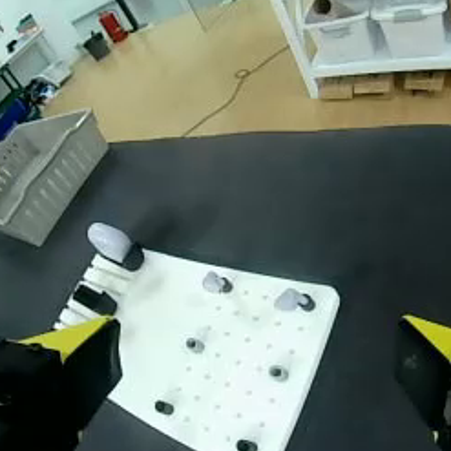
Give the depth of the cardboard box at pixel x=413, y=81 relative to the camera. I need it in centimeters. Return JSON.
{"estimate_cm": 156.7}
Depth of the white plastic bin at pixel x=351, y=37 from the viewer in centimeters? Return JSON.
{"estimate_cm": 153.2}
